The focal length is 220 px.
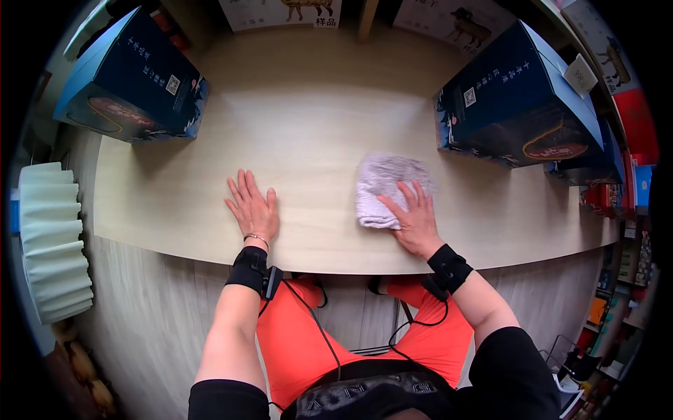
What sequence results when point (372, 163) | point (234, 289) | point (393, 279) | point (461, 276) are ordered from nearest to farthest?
point (234, 289) → point (461, 276) → point (372, 163) → point (393, 279)

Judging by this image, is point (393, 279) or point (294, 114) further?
point (393, 279)

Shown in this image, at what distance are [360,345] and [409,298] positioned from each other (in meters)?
0.469

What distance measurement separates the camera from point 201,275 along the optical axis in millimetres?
826

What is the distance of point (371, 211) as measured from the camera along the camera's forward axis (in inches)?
16.30

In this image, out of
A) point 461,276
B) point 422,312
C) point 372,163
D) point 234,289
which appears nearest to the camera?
point 234,289

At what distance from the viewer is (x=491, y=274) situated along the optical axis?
0.922 m

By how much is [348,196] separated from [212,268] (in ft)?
2.469

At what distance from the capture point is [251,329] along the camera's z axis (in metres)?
0.272

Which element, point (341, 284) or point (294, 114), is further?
point (341, 284)

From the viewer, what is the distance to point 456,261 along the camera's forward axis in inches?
14.22

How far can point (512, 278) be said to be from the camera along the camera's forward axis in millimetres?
943

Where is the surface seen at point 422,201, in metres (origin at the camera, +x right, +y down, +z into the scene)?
(0.180, -0.028, 0.440)

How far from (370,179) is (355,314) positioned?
694mm

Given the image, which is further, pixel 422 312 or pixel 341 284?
pixel 341 284

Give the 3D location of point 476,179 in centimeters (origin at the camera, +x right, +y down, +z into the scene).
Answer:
(36.7, -9.4, 48.0)

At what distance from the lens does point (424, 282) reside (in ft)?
1.352

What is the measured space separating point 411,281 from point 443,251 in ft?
0.931

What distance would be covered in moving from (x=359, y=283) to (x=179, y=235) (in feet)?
2.318

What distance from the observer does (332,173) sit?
456 millimetres

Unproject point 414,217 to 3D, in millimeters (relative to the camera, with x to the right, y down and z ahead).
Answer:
(154, 5, 422)

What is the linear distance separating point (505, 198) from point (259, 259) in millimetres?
676

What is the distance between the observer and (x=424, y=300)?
21.39 inches
